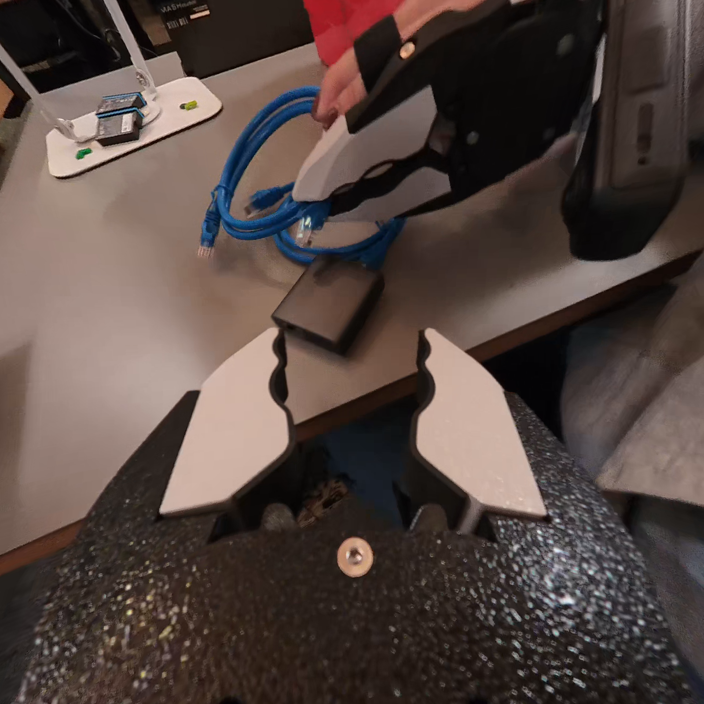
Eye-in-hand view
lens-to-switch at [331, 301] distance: 18.6 centimetres
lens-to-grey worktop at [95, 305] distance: 24.1 centimetres
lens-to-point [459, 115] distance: 14.1 centimetres
